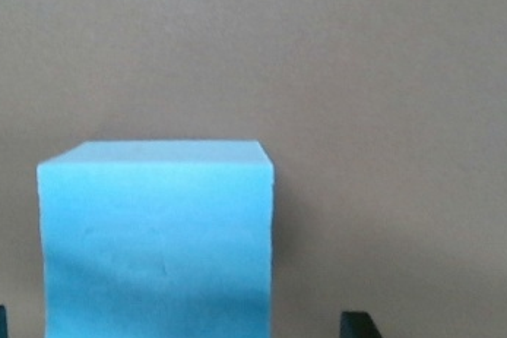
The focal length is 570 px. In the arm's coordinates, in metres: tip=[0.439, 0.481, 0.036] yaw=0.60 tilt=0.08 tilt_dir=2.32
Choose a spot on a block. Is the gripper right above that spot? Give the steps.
Block: pixel (155, 262)
Spot straight below the gripper: (178, 321)
Gap right in the picture ~ -0.004 m
Gap up in the picture ~ 0.022 m
Picture right, in the arm's axes = (cos(yaw), sin(yaw)) = (cos(0.60), sin(0.60)) = (0.825, 0.565)
Picture up, in the arm's axes = (-sin(yaw), cos(yaw)) = (-0.565, 0.825)
Move = gap right * picture right + gap up * picture up = -0.004 * (0.825, 0.565) + 0.022 * (-0.565, 0.825) = (-0.016, 0.016) m
Goal = tip + move = (0.439, 0.481) + (-0.016, 0.016) = (0.423, 0.497) m
Distance to move = sqrt((-0.016)**2 + 0.016**2) = 0.023 m
Lined up (within 0.02 m)? 0.023 >= 0.02, so no
